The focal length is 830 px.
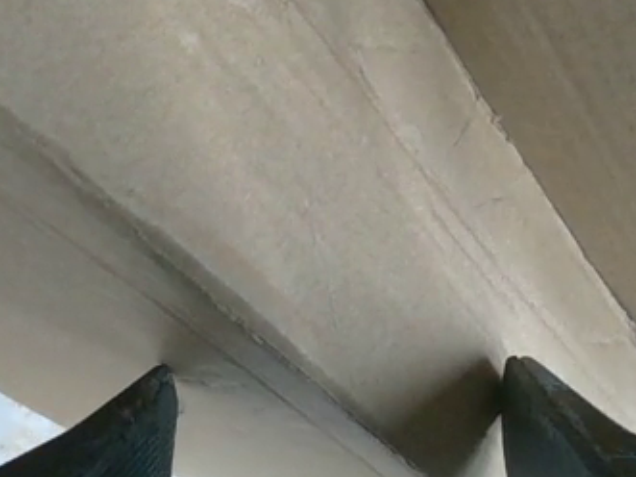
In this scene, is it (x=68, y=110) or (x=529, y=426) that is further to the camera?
(x=529, y=426)

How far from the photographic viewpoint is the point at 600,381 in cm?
18.0

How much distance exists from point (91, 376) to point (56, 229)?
67mm

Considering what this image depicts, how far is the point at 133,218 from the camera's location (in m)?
0.10

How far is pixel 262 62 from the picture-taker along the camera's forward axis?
0.378 feet

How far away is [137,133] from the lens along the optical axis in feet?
0.33

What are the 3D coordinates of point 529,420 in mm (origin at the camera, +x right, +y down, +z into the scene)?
(32, 27, 124)

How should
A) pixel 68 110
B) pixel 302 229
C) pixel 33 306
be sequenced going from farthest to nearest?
1. pixel 33 306
2. pixel 302 229
3. pixel 68 110

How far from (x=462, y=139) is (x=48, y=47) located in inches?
3.05

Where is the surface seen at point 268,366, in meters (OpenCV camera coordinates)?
(-0.007, 0.019, 0.122)

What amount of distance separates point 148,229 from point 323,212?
2.9 cm

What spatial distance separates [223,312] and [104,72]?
0.113 ft

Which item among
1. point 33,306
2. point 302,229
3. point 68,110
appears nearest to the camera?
point 68,110

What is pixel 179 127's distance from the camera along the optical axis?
0.344 ft

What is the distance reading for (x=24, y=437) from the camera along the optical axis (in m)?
0.27

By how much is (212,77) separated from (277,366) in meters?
0.04

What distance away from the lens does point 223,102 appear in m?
0.11

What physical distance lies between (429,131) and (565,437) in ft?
0.19

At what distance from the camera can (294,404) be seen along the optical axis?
13.2 centimetres

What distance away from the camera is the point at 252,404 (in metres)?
0.14

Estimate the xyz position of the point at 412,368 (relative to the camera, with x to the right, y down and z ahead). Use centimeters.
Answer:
(1.5, 2.1, 13.4)

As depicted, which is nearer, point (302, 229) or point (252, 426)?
point (302, 229)
